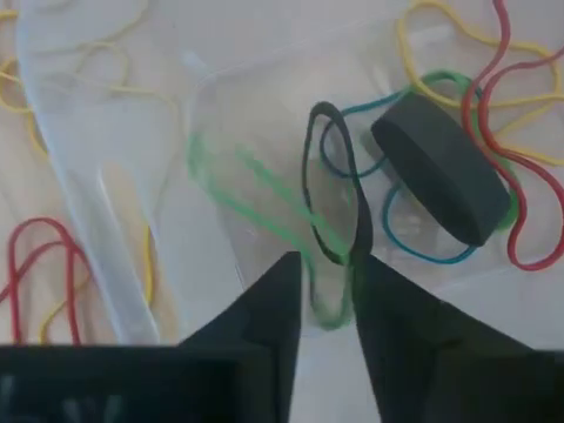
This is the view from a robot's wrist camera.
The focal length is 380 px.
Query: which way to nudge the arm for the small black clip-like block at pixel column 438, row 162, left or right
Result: Right.
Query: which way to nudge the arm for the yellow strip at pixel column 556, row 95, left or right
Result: Right.
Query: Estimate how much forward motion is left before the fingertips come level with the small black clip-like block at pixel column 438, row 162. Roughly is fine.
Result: About 3 cm.
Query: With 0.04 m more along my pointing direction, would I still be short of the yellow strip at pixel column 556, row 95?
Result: Yes.
